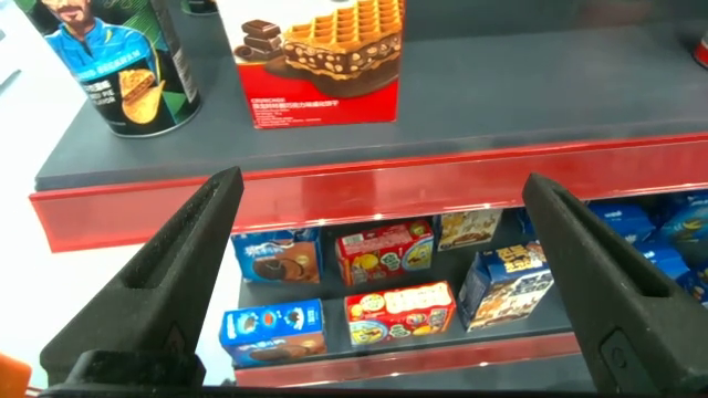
### What depth does the camera see the surface at [313, 201] at? Give it in centimetres. Use a full sentence.
Along the camera's viewing axis, the surface at [313, 201] is 22.9cm out.

### Ranking the surface at [70, 218] and the surface at [617, 250] by distance from the camera, which comes out farther? Use a full sentence.
Between the surface at [70, 218] and the surface at [617, 250], the one lying at greater depth is the surface at [70, 218].

### Hey, which is nearer the camera, the surface at [662, 94] or the surface at [339, 251]? Use a full sentence.
In this photo, of the surface at [662, 94] and the surface at [339, 251], the one closer to the camera is the surface at [662, 94].

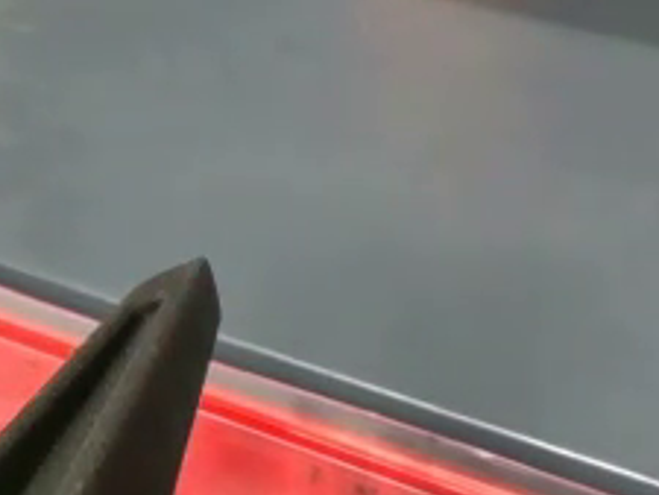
### What depth does the camera see the surface at [505, 350] at? Give it in centimetres. Use a full sentence.
Along the camera's viewing axis, the surface at [505, 350] is 17.9cm out.

### Ranking the surface at [596, 112] and the surface at [253, 452] by distance from the camera, which comes out farther? Use a full sentence.
Between the surface at [596, 112] and the surface at [253, 452], the one lying at greater depth is the surface at [596, 112].

### Hey, which is nearer the camera, the surface at [303, 7] or the surface at [581, 455]? Use a full sentence.
In this photo, of the surface at [303, 7] and the surface at [581, 455], the one closer to the camera is the surface at [581, 455].

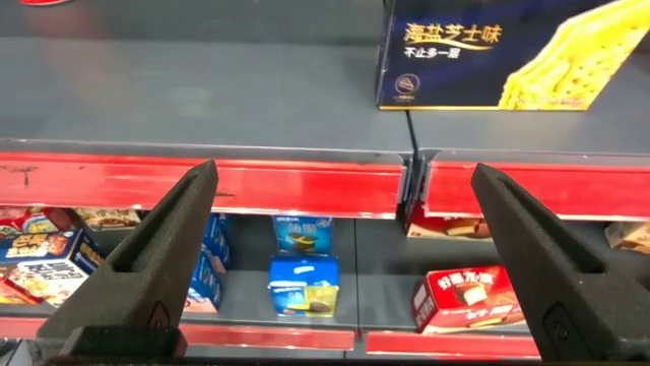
### What depth does the camera see the surface at [400, 34] at? Give it in centimetres. Use a full sentence.
Along the camera's viewing axis, the surface at [400, 34] is 20.5cm out.

### Ranking the surface at [285, 82] and the surface at [332, 325] by distance from the camera, which comes out farther? Use a full sentence.
Between the surface at [285, 82] and the surface at [332, 325], the one lying at greater depth is the surface at [332, 325].

### Hey, which is nearer the camera, the surface at [612, 345] or the surface at [638, 155]? Use a full sentence.
In this photo, of the surface at [612, 345] and the surface at [638, 155], the one closer to the camera is the surface at [612, 345].

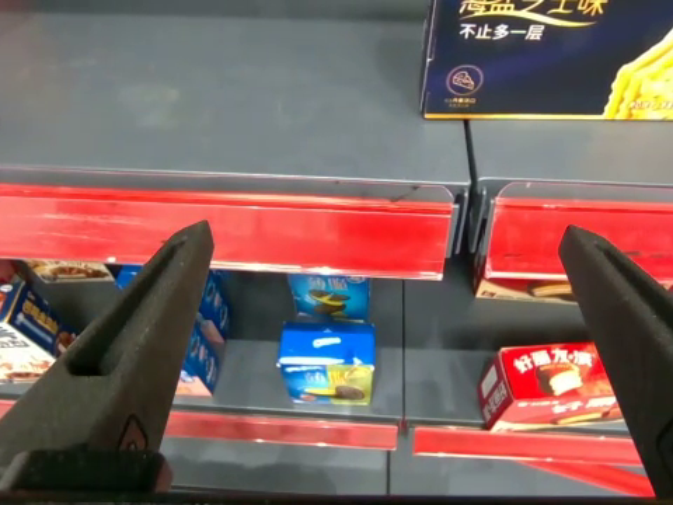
### What depth does the camera see the surface at [17, 122] at? Give it in centimetres. Use a full sentence.
Along the camera's viewing axis, the surface at [17, 122] is 24.3cm out.

### Ranking the surface at [255, 282] and the surface at [303, 188] by distance from the camera, which comes out farther? Use a full sentence.
Between the surface at [255, 282] and the surface at [303, 188], the one lying at greater depth is the surface at [255, 282].

### Hey, which is nearer the camera, the surface at [125, 93] or the surface at [240, 355]? Use a full sentence.
In this photo, of the surface at [125, 93] and the surface at [240, 355], the one closer to the camera is the surface at [125, 93].

